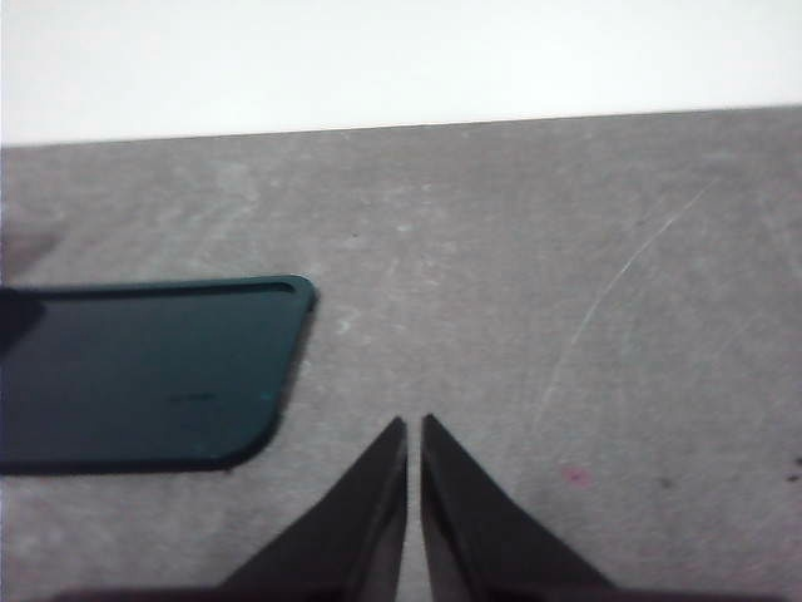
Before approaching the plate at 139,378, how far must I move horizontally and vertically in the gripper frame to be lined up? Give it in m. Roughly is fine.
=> left by 0.15, then down by 0.09
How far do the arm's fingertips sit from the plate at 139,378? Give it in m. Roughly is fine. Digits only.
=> 0.25
